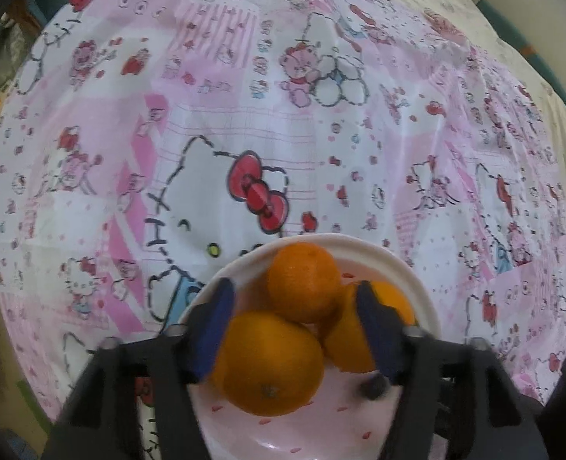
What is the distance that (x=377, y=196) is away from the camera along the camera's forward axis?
0.176 metres

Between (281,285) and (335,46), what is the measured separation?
224mm

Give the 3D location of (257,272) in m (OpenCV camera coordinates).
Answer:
(-0.015, 0.025, 0.138)

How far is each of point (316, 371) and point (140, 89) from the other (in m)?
0.230

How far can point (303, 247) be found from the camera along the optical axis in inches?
4.92

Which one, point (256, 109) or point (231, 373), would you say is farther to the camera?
point (256, 109)

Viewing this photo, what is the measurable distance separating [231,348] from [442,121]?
287mm

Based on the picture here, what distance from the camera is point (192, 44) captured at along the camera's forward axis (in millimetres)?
159

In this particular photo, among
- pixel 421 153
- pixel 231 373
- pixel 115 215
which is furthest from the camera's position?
pixel 421 153

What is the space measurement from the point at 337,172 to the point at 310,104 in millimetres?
69

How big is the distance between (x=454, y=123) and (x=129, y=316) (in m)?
0.386

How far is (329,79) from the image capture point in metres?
0.185

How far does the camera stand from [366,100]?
18.0 centimetres

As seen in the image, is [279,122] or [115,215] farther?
[279,122]

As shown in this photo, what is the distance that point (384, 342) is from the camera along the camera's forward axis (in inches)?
2.92

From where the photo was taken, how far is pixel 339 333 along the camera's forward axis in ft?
0.398

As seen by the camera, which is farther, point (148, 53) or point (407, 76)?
point (407, 76)

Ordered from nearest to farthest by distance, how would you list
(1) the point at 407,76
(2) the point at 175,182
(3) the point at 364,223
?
(2) the point at 175,182
(3) the point at 364,223
(1) the point at 407,76

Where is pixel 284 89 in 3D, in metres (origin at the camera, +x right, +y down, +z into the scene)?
(0.000, -0.123, 0.186)

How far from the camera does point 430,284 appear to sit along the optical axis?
0.175 meters

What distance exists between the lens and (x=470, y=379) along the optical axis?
0.155ft

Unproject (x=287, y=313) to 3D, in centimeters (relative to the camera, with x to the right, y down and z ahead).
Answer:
(0.2, 4.3, 11.9)

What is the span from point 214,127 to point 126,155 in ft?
0.225
